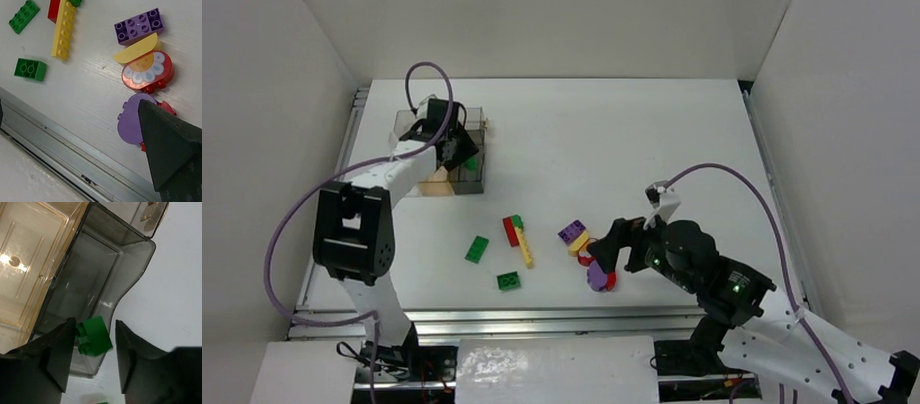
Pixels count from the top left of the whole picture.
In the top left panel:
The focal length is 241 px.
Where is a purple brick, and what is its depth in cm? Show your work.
Location: (139, 26)
Edge pixels: (117, 35), (161, 19)
Span in pixels = √((161 − 117)² + (35 − 19)²) = 47 px
Physical span ≈ 6.2 cm
Depth = focal length × physical span / span in pixels = 241 × 6.2 / 47 = 31.8 cm
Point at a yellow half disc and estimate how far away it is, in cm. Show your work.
Location: (137, 49)
Edge pixels: (116, 61), (159, 40)
Span in pixels = √((159 − 116)² + (61 − 40)²) = 48 px
Physical span ≈ 6.0 cm
Depth = focal length × physical span / span in pixels = 241 × 6.0 / 48 = 30.1 cm
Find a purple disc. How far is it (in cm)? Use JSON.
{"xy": [133, 120], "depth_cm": 28.7}
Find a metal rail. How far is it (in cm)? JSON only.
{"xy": [60, 143], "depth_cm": 37.0}
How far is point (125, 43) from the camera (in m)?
0.334
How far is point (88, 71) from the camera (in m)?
0.366
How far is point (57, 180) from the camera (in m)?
0.346
